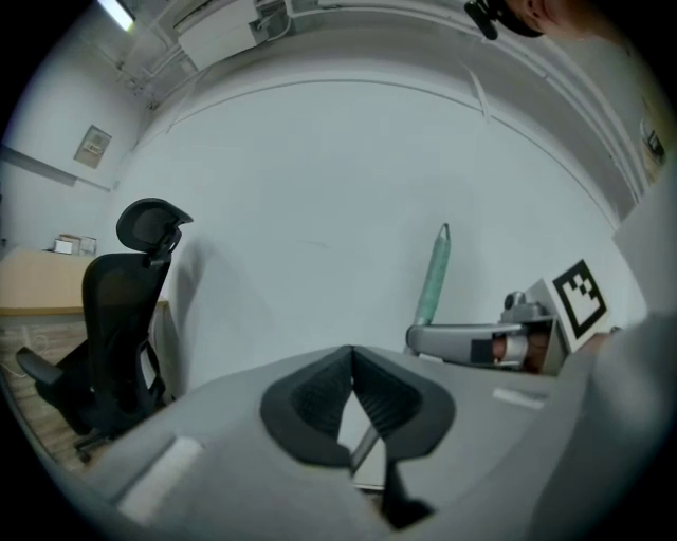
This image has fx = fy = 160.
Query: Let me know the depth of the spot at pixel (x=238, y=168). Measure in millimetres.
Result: 566 mm
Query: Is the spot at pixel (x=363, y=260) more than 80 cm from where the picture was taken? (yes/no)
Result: no
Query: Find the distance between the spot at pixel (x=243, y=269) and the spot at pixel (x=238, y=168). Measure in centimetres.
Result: 46.9 cm
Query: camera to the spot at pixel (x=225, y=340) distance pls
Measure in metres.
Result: 0.501 m
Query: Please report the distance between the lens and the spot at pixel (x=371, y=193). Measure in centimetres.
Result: 50.1 cm
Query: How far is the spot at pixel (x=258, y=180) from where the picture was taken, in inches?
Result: 21.6 in
